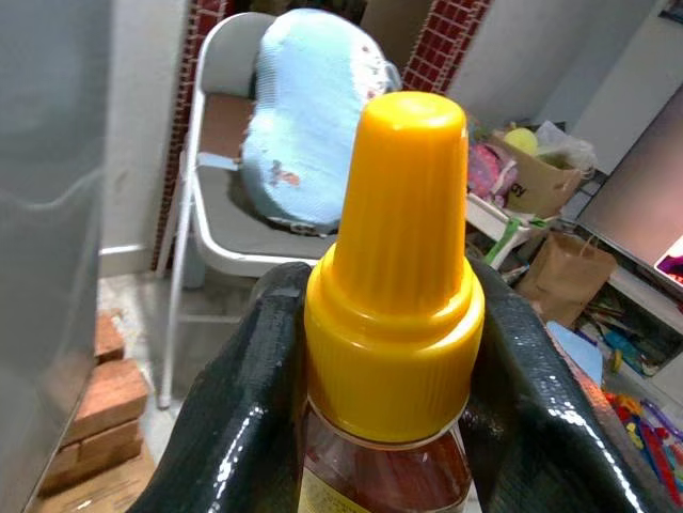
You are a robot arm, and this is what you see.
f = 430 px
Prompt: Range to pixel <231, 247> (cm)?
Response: 78.6 centimetres

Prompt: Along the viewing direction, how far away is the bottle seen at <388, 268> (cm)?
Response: 6.0 centimetres

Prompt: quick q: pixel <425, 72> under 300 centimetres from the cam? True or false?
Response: True

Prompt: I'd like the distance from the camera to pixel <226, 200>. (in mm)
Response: 907 millimetres

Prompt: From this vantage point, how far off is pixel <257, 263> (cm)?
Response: 78.4 centimetres

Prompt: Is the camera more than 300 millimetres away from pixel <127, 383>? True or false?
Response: True

